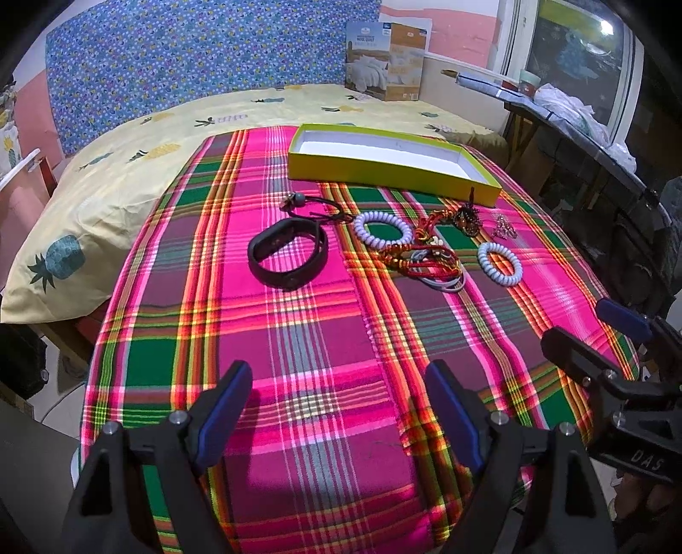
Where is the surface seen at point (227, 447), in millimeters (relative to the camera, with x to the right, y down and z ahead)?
(-56, 80, 110)

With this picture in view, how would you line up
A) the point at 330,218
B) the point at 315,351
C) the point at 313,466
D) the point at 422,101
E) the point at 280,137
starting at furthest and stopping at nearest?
1. the point at 422,101
2. the point at 280,137
3. the point at 330,218
4. the point at 315,351
5. the point at 313,466

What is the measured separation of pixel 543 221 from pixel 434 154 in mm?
217

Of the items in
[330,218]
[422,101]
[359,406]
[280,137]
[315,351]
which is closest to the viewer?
[359,406]

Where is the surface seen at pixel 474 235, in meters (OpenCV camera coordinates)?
(0.147, -0.062, 0.250)

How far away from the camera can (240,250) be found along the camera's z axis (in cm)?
20.3

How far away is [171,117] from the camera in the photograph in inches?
30.73

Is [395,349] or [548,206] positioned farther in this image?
[548,206]

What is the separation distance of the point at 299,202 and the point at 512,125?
1.360 meters

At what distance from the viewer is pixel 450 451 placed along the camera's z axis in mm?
116

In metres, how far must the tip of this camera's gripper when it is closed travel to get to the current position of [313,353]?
0.026

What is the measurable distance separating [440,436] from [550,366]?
11.9cm

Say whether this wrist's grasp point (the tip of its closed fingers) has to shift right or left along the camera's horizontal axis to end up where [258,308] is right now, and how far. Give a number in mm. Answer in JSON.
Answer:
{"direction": "left", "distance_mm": 52}

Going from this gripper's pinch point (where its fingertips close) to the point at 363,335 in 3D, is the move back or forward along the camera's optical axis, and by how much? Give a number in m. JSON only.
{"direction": "forward", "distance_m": 0.033}

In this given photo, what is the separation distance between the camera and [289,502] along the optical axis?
96 millimetres

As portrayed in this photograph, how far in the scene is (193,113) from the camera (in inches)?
31.40

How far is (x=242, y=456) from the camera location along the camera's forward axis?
0.108 metres

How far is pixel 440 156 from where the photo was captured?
38.7 centimetres

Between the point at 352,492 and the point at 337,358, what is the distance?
7.9 cm

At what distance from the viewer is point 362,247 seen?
0.713ft

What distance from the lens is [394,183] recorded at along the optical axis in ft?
0.939

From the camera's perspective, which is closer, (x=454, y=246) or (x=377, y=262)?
(x=377, y=262)

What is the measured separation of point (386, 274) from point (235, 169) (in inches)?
9.69

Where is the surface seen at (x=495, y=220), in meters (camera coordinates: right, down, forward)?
(0.201, -0.092, 0.281)

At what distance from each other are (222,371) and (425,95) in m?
1.775

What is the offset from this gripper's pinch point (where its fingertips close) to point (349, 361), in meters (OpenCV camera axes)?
(0.008, 0.006, 0.021)

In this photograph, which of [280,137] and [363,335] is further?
[280,137]
